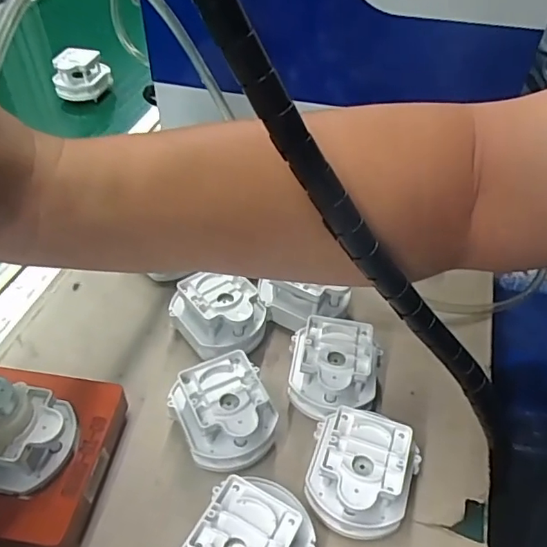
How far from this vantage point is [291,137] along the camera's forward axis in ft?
0.677

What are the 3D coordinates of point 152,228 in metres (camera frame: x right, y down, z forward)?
(-0.047, -0.017, 0.206)

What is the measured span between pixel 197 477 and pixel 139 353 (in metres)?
0.108

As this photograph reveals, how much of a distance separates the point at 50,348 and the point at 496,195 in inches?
12.56

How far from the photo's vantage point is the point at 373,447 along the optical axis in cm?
29.7

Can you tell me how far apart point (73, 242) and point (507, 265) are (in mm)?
220

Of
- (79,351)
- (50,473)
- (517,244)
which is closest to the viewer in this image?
(517,244)

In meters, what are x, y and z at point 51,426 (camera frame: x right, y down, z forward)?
(-0.122, 0.084, 0.292)

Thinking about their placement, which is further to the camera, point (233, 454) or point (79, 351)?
point (79, 351)

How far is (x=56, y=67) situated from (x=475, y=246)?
0.558 meters

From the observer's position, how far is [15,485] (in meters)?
0.290

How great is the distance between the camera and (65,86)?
0.637 meters

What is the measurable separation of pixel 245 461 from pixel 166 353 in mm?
111

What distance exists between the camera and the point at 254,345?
1.268 ft

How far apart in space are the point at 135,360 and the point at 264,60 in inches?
10.40

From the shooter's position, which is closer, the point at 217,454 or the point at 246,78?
the point at 246,78

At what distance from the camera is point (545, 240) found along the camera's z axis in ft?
0.848

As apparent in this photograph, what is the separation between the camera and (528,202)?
24.9cm

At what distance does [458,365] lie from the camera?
0.930ft

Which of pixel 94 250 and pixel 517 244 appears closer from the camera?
pixel 94 250

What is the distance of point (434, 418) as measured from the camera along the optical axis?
1.195ft

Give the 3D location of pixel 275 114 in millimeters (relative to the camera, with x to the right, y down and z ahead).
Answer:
(1, -60, 200)

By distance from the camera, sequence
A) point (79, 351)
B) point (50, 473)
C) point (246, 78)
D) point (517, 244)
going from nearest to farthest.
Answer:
point (246, 78), point (517, 244), point (50, 473), point (79, 351)
